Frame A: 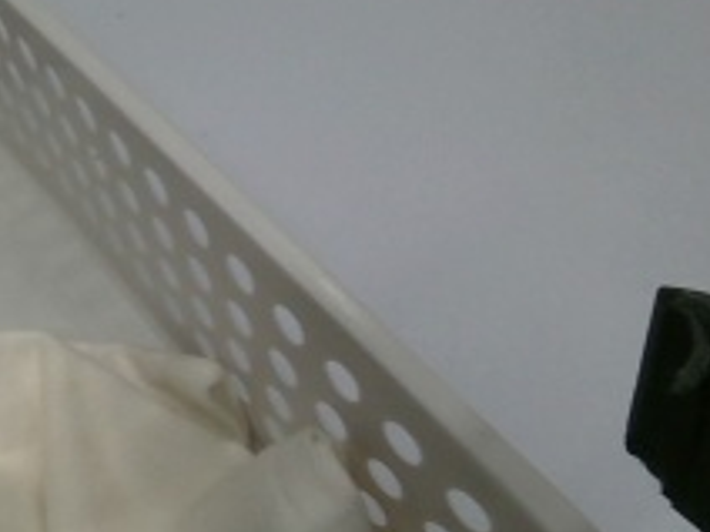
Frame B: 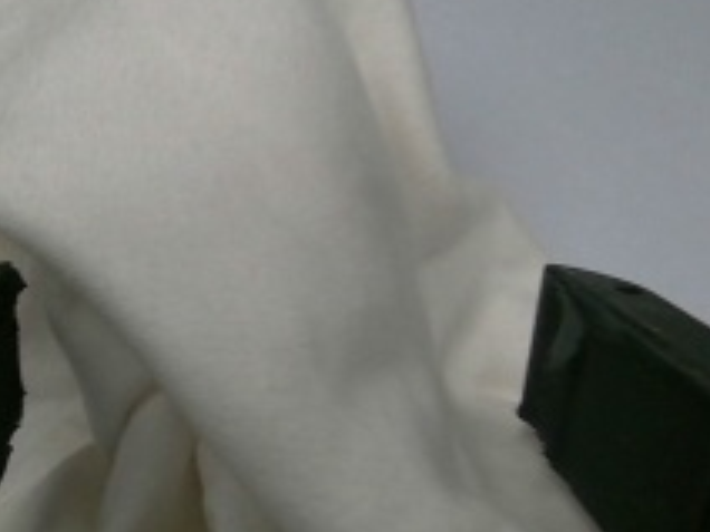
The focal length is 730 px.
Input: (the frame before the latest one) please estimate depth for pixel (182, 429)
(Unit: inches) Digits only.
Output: 7.2
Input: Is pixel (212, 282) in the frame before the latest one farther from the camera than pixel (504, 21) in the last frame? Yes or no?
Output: No.
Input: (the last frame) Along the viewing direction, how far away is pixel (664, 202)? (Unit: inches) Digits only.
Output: 6.8
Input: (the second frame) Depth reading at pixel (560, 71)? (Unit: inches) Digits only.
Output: 7.5
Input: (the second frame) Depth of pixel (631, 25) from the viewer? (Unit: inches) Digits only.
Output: 8.0
